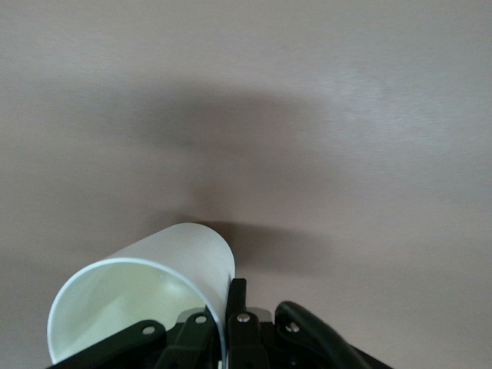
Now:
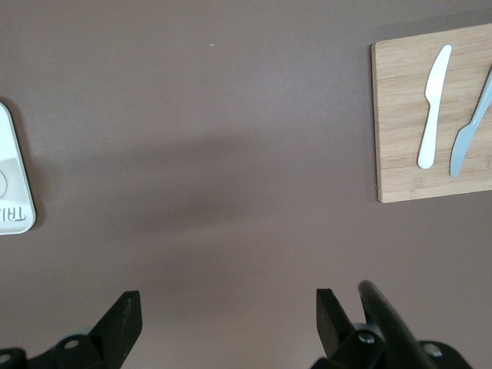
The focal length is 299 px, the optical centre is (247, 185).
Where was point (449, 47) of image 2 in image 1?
out of view
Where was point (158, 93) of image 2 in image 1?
[166, 39]
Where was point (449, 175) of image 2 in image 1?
out of view
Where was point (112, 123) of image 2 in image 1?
[41, 74]
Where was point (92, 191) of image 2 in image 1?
out of view
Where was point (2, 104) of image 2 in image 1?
out of view
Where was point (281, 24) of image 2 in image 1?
out of view
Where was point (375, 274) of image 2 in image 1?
out of view
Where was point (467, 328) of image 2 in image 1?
out of view
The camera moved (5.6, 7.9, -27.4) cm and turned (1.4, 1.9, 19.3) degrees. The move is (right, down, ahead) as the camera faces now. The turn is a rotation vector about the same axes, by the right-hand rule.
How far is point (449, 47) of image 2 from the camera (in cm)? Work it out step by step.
Same point in image 1: out of view, so can't triangulate
Estimated depth ~ 41.1 cm
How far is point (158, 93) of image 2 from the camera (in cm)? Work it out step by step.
Same point in image 1: (166, 39)
Lens distortion: small
With the camera's turn undone = (166, 39) rotated by (-1.4, -1.9, -19.3) degrees = (114, 83)
Disparity in x = 114 - 158 = -44 px
Pixels from centre = 114 - 247 = -133 px
Depth = (focal length * move right - pixels from centre * move ahead) / disparity = (299 * 5.6 - (-133) * (-27.4)) / (-44) = (1674.4 - 3644.2) / (-44) = -1969.8 / (-44) = 44.8 cm
